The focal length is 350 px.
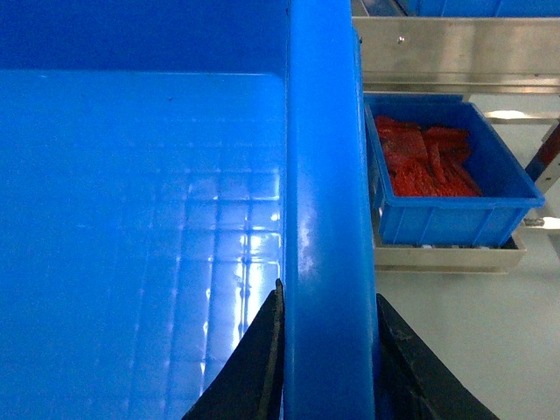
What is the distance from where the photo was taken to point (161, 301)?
0.730ft

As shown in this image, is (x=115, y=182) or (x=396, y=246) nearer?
(x=115, y=182)

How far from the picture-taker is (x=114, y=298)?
22.3cm

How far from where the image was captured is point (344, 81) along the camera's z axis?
8.5cm

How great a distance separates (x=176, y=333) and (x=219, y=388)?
0.550ft

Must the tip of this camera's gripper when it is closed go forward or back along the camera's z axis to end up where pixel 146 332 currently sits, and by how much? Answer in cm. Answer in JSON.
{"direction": "forward", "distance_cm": 11.4}

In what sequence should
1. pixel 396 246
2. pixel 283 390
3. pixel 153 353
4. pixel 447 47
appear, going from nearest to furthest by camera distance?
pixel 283 390, pixel 153 353, pixel 447 47, pixel 396 246

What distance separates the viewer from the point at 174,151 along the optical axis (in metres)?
0.259

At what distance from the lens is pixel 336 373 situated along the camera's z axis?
0.219 ft

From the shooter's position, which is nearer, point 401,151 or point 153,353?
point 153,353

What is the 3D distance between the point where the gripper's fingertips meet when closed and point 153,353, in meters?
0.153

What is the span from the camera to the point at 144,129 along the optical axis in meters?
0.264

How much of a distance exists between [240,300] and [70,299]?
10.8 cm

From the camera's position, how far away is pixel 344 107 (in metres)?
0.083

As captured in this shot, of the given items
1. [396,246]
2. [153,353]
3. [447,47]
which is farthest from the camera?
[396,246]

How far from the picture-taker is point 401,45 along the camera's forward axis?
1.565 ft

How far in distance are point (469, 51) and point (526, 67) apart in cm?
8.6

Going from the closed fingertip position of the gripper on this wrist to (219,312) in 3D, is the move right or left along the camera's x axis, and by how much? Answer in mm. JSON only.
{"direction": "left", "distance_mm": 51}

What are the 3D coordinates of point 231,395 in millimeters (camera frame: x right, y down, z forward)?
(-9, 31, 61)

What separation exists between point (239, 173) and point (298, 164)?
181 millimetres

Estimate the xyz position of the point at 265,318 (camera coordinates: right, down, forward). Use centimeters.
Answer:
(-0.4, 2.2, 7.7)

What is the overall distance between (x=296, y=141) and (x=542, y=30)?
1.781ft

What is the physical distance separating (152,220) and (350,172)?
195mm

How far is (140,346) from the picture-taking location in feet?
0.697

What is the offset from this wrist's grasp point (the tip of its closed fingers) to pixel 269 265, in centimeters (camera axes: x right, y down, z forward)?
(-1.9, 0.8, 12.9)

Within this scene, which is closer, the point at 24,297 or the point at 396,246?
the point at 24,297

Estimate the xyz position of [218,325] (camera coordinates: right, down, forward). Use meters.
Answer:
(-0.042, 0.066, 0.217)
